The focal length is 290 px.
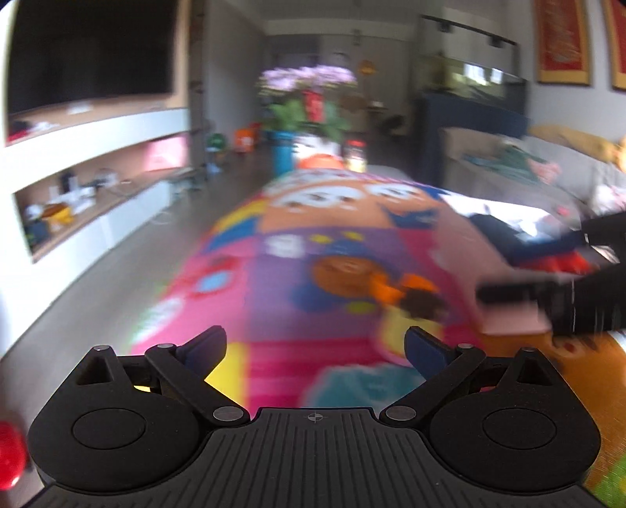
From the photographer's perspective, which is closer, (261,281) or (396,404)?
(396,404)

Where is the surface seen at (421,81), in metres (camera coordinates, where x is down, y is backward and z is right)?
(-1.589, -2.150, 0.964)

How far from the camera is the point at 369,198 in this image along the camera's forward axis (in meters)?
0.484

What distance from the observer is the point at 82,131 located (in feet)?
3.578

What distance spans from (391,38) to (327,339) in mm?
5854

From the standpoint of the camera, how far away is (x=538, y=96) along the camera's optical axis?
156.4 centimetres

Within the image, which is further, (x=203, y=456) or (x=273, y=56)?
(x=273, y=56)

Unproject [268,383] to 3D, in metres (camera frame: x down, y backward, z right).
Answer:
(0.082, -0.180, -0.030)

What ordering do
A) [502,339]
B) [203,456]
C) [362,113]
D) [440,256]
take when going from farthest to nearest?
[362,113]
[440,256]
[502,339]
[203,456]

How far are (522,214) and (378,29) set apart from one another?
5.662 m

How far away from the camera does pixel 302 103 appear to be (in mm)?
1131

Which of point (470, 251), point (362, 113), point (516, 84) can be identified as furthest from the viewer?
point (362, 113)

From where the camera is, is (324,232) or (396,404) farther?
(324,232)

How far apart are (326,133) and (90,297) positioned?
127.5 cm

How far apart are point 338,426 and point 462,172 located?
6.260 ft

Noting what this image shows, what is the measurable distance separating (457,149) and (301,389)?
2.051 m

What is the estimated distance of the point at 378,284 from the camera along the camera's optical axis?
0.295 m

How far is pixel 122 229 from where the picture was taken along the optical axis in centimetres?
147.4

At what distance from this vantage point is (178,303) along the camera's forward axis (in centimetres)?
27.7

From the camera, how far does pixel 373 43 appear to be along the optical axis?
4.319m

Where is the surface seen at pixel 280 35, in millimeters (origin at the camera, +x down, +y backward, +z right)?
(-4336, -4443, -640)

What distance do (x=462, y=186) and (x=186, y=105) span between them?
219.0 cm

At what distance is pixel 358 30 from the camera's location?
4148 millimetres
